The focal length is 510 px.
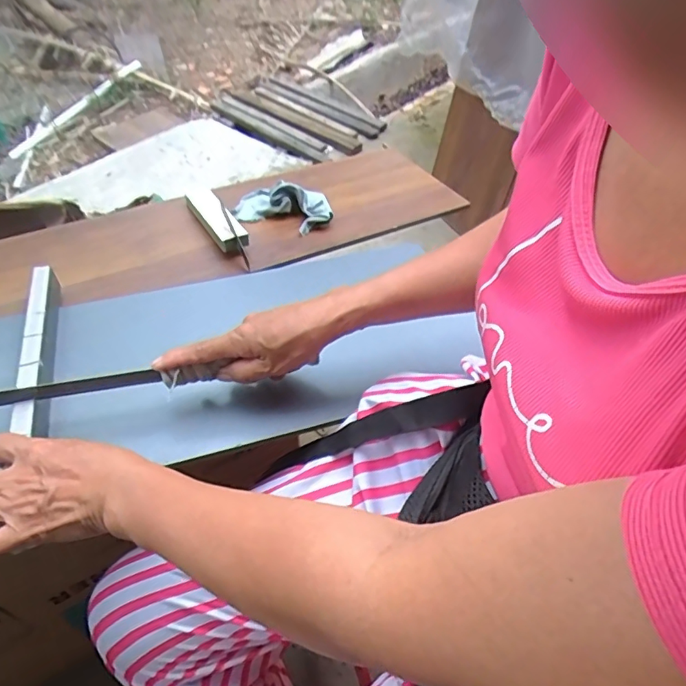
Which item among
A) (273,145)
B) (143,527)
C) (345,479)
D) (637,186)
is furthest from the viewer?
(273,145)

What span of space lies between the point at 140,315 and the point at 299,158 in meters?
1.617

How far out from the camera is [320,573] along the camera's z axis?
209mm

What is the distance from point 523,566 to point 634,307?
0.336ft

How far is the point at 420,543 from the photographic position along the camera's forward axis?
19.9 centimetres

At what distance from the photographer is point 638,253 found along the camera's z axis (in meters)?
0.199

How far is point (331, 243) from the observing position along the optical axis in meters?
0.688

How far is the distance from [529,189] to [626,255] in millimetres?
80

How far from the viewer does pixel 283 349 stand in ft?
1.390

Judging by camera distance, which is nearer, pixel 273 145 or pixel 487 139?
pixel 487 139

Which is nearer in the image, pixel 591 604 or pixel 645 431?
pixel 591 604

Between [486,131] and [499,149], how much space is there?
0.111 meters

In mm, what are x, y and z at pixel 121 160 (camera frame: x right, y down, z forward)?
(-814, -672, 1887)

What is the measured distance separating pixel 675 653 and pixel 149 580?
1.450 feet

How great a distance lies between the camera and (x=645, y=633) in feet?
0.397

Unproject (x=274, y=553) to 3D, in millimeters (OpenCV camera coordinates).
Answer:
(-31, 95, 233)

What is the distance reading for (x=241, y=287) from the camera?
62.6 cm

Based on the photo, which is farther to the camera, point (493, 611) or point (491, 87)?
point (491, 87)

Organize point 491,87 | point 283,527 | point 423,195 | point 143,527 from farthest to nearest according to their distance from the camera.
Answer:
point 491,87 > point 423,195 > point 143,527 > point 283,527

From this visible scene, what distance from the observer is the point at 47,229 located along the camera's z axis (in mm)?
672

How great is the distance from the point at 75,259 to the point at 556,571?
2.201 ft

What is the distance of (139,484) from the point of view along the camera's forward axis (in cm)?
33.4

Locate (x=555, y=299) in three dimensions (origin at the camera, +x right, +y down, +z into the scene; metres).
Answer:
(0.097, -0.020, 0.234)
